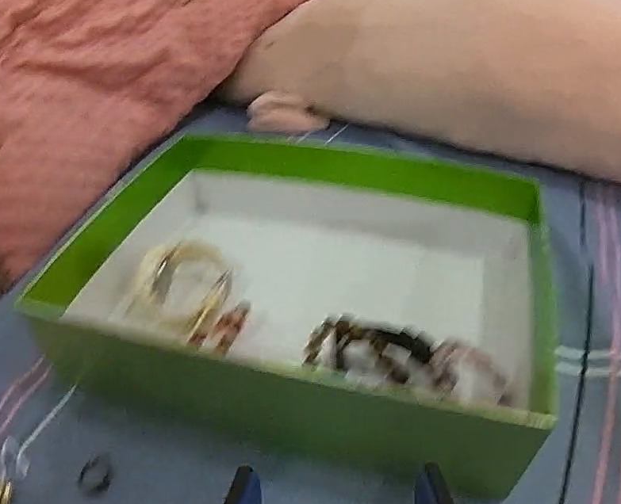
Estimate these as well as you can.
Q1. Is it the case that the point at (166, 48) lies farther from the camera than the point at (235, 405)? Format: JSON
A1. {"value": true}

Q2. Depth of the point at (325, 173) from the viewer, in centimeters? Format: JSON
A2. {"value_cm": 36.2}

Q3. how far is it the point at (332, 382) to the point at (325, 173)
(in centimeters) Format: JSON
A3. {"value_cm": 20.7}

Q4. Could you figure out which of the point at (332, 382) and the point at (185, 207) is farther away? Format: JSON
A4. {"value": "point at (185, 207)"}

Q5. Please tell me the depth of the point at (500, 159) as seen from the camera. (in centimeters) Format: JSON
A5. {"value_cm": 49.2}

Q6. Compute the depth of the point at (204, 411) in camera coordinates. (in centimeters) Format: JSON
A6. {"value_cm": 23.4}

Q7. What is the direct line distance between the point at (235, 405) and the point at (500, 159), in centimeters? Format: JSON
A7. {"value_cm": 40.1}

